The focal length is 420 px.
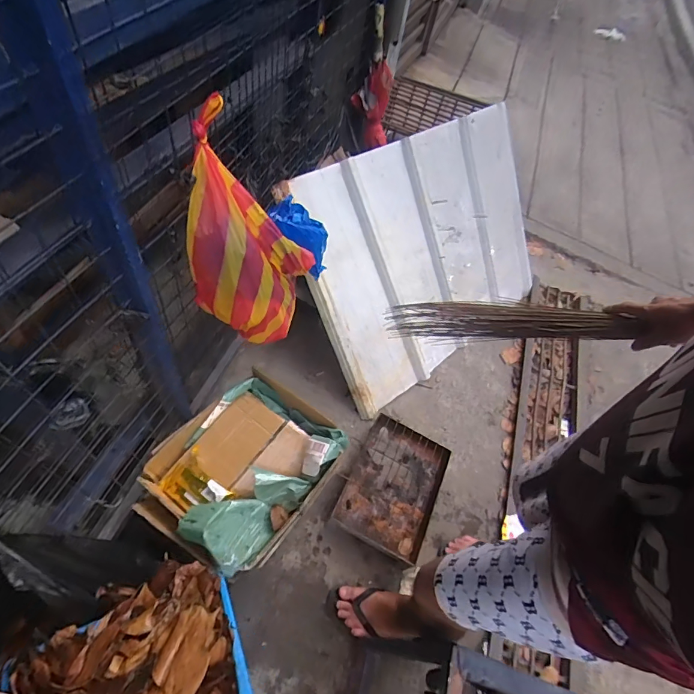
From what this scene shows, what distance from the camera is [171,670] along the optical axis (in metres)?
0.512

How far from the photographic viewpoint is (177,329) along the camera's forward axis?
0.945m

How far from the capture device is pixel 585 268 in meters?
2.279

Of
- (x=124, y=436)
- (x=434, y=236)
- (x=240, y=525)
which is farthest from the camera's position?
(x=434, y=236)

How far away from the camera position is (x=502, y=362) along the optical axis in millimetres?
1670

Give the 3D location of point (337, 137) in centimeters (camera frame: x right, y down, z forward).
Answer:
(-3.2, -71.9, 143.8)

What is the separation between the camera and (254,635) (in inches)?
39.66

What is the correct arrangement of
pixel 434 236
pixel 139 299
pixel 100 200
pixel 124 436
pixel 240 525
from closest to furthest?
pixel 100 200
pixel 139 299
pixel 240 525
pixel 124 436
pixel 434 236

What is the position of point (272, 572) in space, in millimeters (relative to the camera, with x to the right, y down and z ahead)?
(-191, 581, 1082)

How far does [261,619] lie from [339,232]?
3.470 ft

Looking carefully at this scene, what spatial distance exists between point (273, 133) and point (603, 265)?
207.4 centimetres

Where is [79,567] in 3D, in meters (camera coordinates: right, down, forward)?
(-0.441, 0.363, 0.693)

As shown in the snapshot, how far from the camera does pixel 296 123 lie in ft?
3.660

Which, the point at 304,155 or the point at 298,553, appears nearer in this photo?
the point at 298,553

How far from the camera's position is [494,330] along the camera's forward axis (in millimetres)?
838

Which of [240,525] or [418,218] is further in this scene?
[418,218]

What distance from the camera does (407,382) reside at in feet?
4.867

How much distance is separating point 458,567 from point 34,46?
0.808 metres

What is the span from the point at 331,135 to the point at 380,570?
1355 millimetres

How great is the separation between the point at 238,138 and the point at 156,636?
2.784 feet

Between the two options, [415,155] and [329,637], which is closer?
[329,637]

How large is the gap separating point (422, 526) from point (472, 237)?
107.1 cm

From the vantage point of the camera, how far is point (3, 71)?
1.244ft
